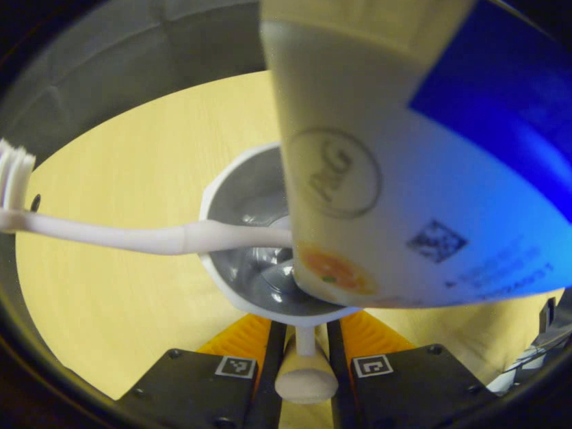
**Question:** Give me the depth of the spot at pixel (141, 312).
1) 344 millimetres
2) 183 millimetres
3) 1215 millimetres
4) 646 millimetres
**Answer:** 2

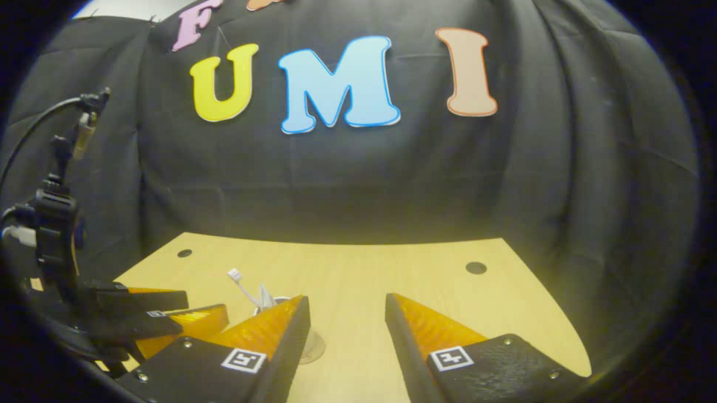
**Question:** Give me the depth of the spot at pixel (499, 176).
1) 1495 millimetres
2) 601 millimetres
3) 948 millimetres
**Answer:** 2

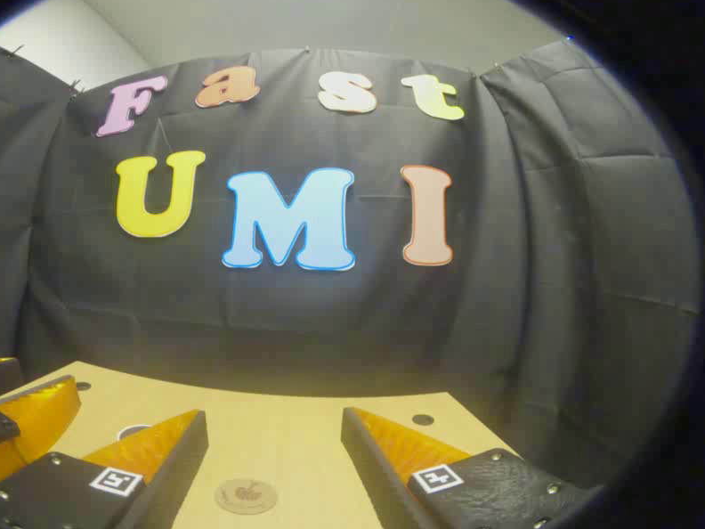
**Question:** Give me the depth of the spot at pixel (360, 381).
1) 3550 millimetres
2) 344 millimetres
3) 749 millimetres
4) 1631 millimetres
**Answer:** 3

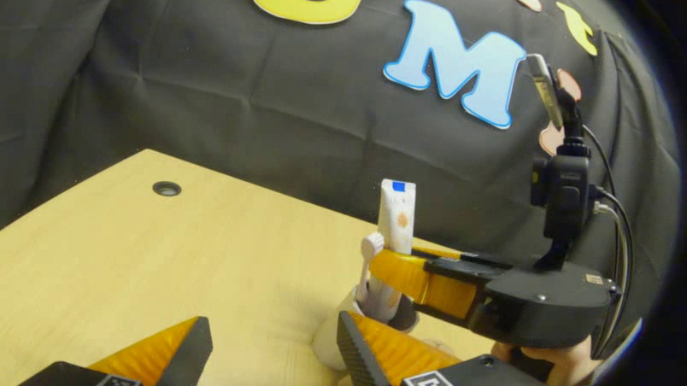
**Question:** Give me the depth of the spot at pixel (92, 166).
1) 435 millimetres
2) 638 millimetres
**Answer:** 2

